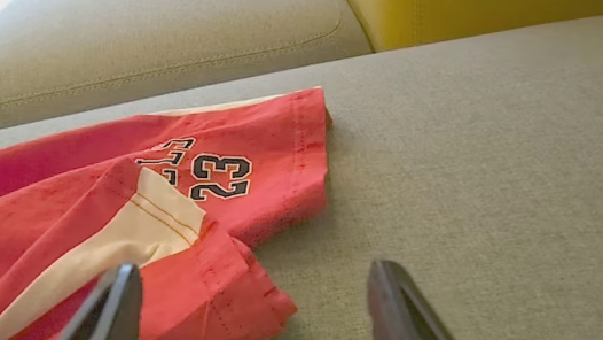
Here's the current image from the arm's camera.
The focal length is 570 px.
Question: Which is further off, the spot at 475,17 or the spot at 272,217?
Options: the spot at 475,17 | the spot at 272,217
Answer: the spot at 475,17

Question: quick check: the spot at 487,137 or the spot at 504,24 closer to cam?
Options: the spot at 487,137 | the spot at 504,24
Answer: the spot at 487,137

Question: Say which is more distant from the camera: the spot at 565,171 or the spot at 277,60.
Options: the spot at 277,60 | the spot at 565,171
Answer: the spot at 277,60

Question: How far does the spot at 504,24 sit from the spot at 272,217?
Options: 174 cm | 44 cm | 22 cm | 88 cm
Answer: 44 cm

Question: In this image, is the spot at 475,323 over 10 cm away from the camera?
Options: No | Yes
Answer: Yes

